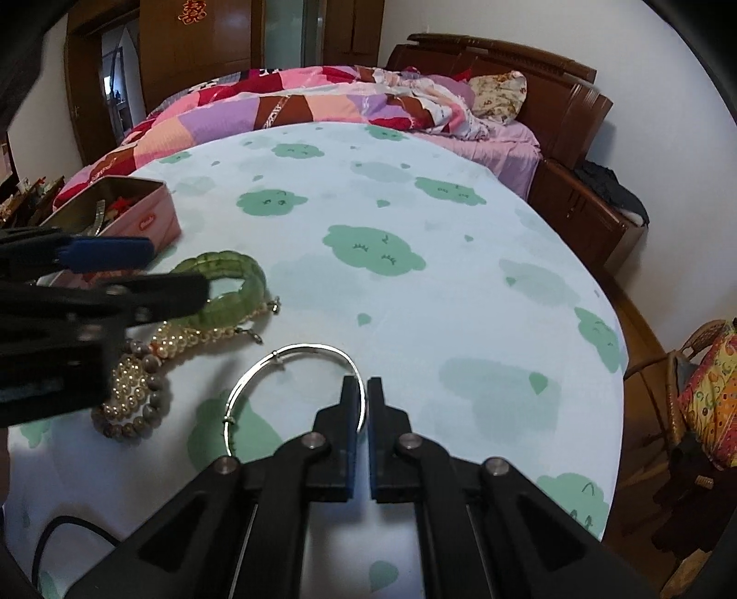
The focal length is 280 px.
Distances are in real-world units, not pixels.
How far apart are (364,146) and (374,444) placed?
1.092ft

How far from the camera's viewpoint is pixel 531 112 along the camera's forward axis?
0.961 m

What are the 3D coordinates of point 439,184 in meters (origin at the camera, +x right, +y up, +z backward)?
(0.079, 0.129, -0.251)

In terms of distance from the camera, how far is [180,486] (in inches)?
3.43

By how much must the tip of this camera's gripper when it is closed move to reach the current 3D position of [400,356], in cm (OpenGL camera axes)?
(1.9, 1.6, -0.8)

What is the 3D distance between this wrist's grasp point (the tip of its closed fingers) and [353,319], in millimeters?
41

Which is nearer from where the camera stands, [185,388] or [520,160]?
[185,388]

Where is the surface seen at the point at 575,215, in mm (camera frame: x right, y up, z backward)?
(932, 430, -902)

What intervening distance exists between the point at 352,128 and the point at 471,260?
286 mm

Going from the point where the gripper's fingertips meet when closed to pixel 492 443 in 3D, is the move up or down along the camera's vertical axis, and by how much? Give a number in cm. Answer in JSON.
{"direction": "down", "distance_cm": 2.1}

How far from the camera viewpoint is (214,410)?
11.3cm

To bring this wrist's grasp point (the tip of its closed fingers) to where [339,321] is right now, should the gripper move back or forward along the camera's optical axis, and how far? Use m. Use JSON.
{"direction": "forward", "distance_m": 0.020}

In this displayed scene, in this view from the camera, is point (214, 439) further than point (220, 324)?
No

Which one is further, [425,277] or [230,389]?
[425,277]

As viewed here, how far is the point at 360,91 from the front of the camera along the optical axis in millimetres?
839

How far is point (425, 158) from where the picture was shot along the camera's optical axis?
0.949 ft

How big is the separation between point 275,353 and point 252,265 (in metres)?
0.055

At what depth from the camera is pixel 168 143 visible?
0.556 m

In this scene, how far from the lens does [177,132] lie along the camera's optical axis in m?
0.561

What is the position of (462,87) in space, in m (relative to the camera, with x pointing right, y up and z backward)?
(0.518, 1.149, -1.010)

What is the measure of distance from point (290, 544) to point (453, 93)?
149.3 cm

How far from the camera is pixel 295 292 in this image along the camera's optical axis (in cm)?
16.1

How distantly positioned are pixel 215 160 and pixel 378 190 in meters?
0.218

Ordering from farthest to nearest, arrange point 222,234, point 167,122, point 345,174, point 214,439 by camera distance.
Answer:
point 167,122 → point 345,174 → point 222,234 → point 214,439

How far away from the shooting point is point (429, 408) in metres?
0.120

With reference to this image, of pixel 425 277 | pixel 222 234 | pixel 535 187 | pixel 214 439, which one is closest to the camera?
pixel 214 439

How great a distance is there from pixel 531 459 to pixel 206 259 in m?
0.208
